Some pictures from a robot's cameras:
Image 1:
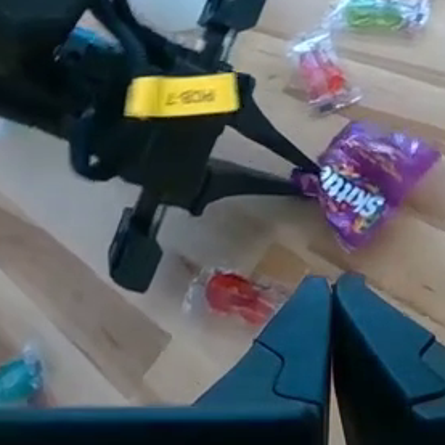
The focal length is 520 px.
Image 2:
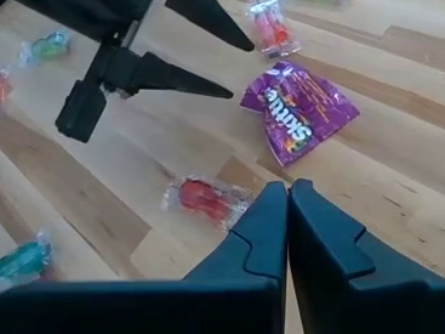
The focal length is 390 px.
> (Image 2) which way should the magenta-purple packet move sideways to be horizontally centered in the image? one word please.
left
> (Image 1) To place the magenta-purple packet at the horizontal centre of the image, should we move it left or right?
left
